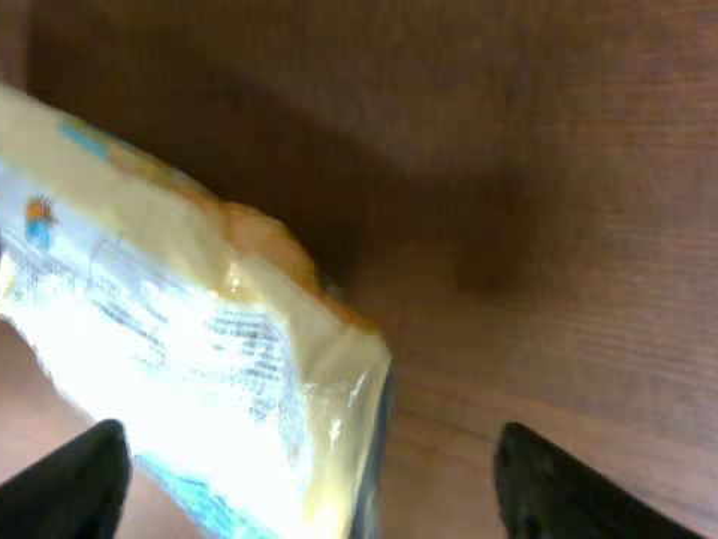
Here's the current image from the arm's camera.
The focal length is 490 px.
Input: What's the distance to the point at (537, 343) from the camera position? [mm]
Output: about 128 millimeters
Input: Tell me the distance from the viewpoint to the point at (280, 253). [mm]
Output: about 118 millimeters
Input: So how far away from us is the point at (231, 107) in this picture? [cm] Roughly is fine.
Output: about 15 centimeters
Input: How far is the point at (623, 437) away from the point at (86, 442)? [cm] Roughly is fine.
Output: about 12 centimeters
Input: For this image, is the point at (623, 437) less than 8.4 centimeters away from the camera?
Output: no
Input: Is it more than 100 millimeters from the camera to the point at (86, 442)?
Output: no
